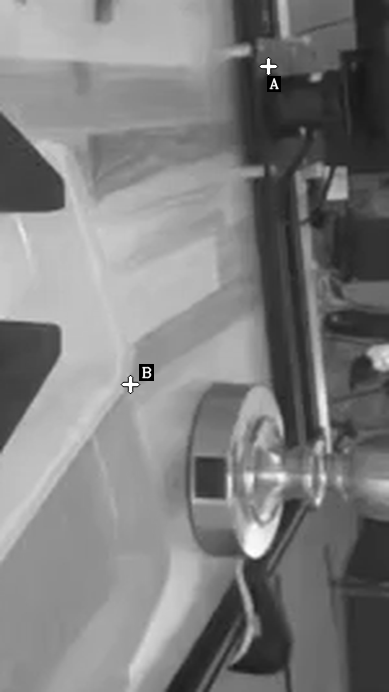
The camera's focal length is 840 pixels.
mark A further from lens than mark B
Yes.
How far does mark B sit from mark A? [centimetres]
35.0 cm.
